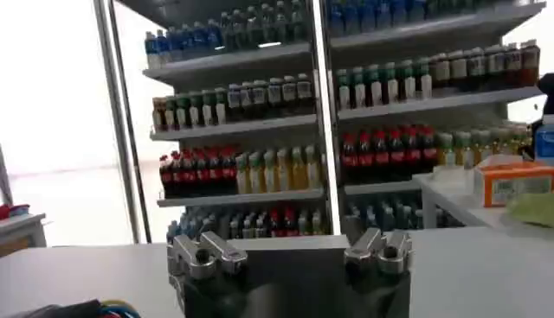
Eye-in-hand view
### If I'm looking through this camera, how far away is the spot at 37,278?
593 mm

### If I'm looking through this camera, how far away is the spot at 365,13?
1340 mm

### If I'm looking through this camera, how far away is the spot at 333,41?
1311 mm

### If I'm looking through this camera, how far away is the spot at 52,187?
2465 mm

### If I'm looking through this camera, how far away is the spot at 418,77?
1304 mm

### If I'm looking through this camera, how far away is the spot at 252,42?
1451 mm

